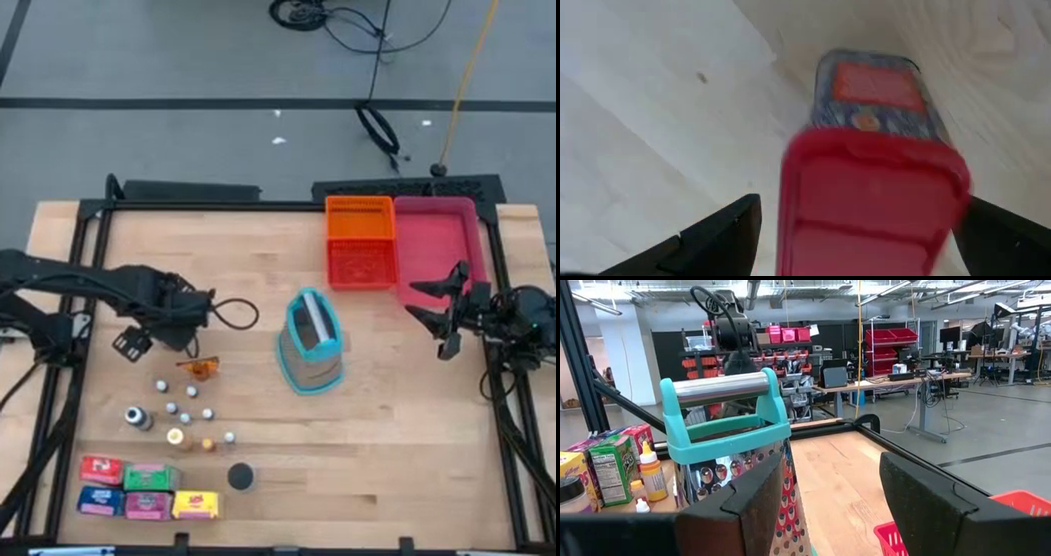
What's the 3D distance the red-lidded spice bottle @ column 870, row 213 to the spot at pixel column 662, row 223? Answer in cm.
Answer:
Approx. 17.3 centimeters
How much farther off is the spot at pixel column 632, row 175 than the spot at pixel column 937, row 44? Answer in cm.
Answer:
Approx. 5.7 centimeters
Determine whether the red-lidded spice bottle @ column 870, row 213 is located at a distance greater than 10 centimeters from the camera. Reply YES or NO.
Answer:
NO
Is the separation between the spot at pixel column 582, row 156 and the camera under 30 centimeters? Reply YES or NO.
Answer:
YES
